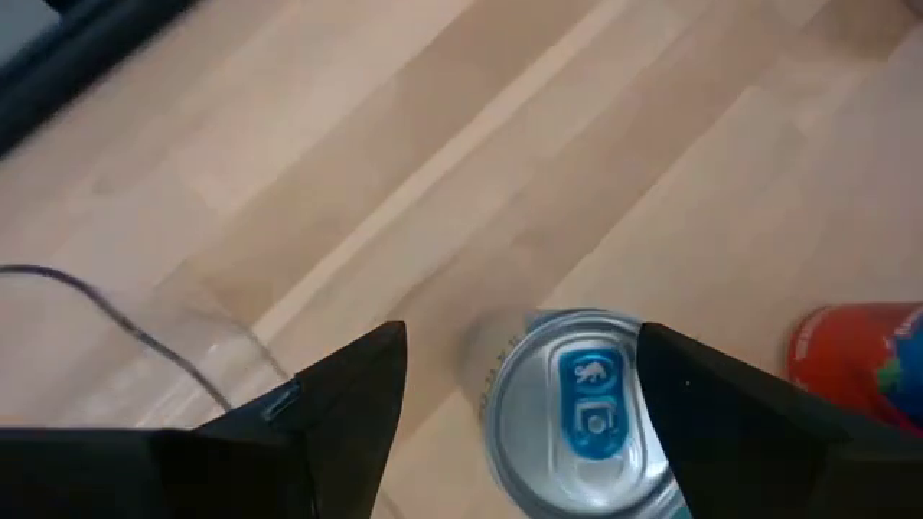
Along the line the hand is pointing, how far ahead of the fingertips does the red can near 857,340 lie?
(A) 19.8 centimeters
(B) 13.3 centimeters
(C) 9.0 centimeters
(C) 9.0 centimeters

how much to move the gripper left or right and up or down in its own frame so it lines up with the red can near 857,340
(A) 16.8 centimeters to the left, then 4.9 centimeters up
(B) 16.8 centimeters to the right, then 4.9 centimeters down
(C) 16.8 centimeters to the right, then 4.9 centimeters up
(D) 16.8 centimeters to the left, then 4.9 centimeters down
(B) 16.8 centimeters to the right, then 4.9 centimeters down

